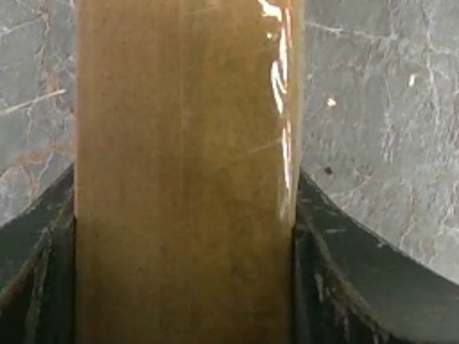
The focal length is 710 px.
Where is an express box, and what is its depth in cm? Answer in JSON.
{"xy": [185, 63], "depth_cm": 10.1}
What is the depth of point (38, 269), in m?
0.088
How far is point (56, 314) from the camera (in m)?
0.088
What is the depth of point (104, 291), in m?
0.103
